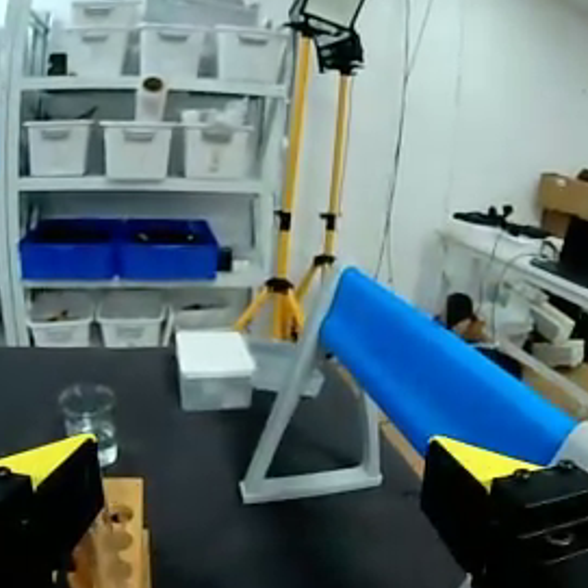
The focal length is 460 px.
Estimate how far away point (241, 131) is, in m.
1.791
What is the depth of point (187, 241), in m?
2.145
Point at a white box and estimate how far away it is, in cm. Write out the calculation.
Location: (215, 359)
Edge pixels: (179, 372), (254, 372)
Span in the image = 254 - 179 = 75 px
Actual span ≈ 10.4 cm
Depth = focal length * actual span / span in the image = 460 * 10.4 / 75 = 63.8 cm
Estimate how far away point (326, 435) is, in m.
0.591
